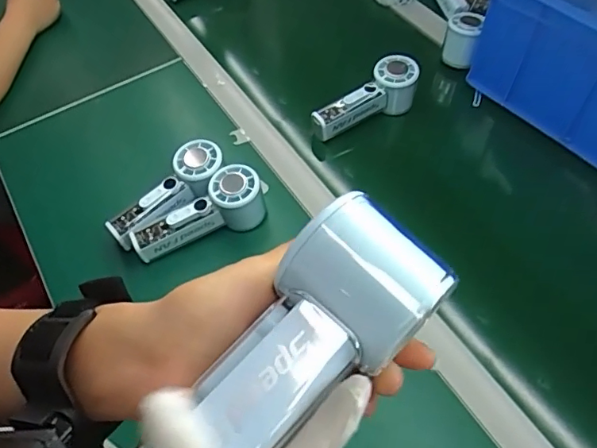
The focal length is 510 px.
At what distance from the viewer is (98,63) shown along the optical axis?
0.80 m

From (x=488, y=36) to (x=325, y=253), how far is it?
618 mm

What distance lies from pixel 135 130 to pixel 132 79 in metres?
0.08

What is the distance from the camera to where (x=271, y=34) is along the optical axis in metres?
1.32

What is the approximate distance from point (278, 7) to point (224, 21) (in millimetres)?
249

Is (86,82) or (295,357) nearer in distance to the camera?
(295,357)

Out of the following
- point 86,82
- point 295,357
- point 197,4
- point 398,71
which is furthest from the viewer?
point 197,4

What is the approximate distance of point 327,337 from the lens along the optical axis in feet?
0.67

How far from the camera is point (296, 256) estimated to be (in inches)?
8.38

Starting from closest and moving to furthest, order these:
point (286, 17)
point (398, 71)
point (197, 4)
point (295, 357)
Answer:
point (295, 357), point (398, 71), point (197, 4), point (286, 17)

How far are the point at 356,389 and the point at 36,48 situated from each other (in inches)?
32.20

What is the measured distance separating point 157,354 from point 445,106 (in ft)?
2.09

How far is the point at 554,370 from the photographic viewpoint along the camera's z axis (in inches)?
27.63

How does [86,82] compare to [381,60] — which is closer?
[381,60]

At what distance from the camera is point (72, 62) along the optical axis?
0.79 m

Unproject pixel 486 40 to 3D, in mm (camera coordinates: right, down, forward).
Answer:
(261, -255, 716)

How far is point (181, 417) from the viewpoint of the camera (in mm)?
165

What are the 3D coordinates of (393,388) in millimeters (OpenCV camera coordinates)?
(39, 69, 214)

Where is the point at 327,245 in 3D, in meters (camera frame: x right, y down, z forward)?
(0.012, 0.009, 0.211)

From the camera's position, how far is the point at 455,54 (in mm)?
766

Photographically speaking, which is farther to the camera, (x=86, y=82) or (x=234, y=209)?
(x=86, y=82)

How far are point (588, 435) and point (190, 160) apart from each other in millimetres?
619

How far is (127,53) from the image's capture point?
2.646 feet
